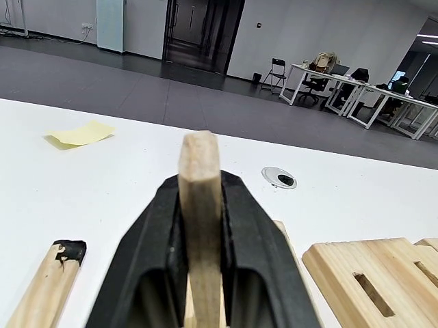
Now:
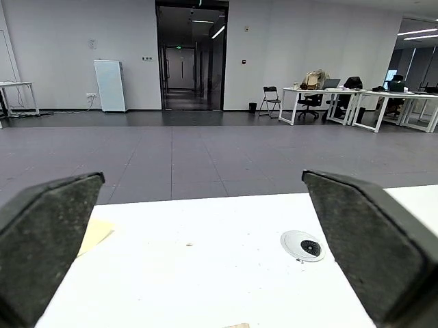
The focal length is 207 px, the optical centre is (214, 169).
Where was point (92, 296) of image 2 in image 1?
[95, 172]
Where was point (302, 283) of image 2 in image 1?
[272, 199]
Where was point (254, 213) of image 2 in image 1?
[243, 149]
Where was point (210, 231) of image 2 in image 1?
hidden
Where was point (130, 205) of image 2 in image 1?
[130, 119]
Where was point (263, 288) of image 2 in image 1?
hidden
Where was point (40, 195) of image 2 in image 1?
on the gripper
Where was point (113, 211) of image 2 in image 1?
[114, 121]
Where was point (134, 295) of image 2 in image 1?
[132, 179]
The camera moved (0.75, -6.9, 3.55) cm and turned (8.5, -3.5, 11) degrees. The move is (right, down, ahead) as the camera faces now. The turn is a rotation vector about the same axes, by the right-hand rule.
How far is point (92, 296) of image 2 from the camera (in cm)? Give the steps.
In image 1: (95, 172)
Lens distortion: small
With the camera's turn undone = (95, 172) rotated by (-8.5, 3.5, -11) degrees = (115, 224)
Shift in y = 224 − 296 = -72 px
Pixels from centre = 224 − 169 = 55 px
Depth = (focal length × move down − pixels from centre × move ahead) / shift = (207 × (-6.9) − 55 × 3.55) / (-72) = (-1428.3 − 195.25) / (-72) = -1623.55 / (-72) = 22.5 cm
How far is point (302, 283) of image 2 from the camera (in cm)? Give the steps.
In image 1: (272, 199)
Lens distortion: small
With the camera's turn undone = (272, 199) rotated by (-8.5, 3.5, -11) degrees = (296, 218)
Shift in y = 218 − 283 = -65 px
Pixels from centre = 218 − 169 = 49 px
Depth = (focal length × move down − pixels from centre × move ahead) / shift = (207 × (-6.9) − 49 × 3.55) / (-65) = (-1428.3 − 173.95) / (-65) = -1602.25 / (-65) = 24.6 cm
